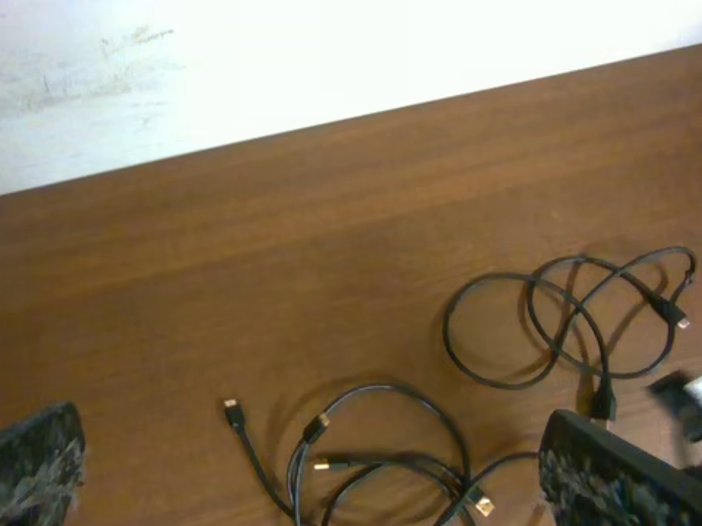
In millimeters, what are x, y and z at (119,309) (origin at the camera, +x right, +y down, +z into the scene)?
(-247, 49, 489)

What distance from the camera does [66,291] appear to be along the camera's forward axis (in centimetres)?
49.3

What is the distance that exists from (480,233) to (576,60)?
294 mm

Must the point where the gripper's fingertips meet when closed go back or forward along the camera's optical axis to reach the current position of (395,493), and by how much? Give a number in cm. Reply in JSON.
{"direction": "forward", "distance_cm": 34.2}

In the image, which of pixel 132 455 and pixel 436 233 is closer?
pixel 132 455

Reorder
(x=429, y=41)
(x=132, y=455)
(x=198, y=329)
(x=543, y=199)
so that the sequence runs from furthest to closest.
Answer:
(x=543, y=199) > (x=429, y=41) > (x=198, y=329) > (x=132, y=455)

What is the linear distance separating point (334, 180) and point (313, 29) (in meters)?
0.167

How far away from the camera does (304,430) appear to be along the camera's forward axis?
0.451 metres

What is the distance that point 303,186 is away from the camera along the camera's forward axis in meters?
0.563

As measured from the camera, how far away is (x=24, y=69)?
40.6cm

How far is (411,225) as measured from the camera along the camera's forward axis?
0.551m

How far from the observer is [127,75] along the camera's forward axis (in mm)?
446

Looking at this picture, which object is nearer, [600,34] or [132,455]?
[132,455]

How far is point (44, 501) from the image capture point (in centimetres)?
7.8

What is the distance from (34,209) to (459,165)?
509 millimetres

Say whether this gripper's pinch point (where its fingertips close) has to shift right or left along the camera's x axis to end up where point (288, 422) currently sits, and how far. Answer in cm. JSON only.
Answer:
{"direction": "left", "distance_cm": 5.4}

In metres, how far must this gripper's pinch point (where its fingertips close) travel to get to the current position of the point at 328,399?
0.385

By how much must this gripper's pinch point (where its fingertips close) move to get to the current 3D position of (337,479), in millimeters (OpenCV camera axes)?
(-7, 167, 343)

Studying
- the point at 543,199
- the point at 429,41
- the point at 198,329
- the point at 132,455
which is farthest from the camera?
the point at 543,199

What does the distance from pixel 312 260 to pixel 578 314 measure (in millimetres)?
291

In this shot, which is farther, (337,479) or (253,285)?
(253,285)

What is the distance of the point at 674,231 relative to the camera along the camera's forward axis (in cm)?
57.0

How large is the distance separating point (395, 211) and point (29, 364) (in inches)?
16.66

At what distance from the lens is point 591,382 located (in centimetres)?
49.1

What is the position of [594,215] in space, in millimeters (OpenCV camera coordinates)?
(284, -56, 572)

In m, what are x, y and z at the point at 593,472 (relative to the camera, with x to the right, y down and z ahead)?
(0.041, 0.036, 0.083)

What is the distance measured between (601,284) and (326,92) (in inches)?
14.76
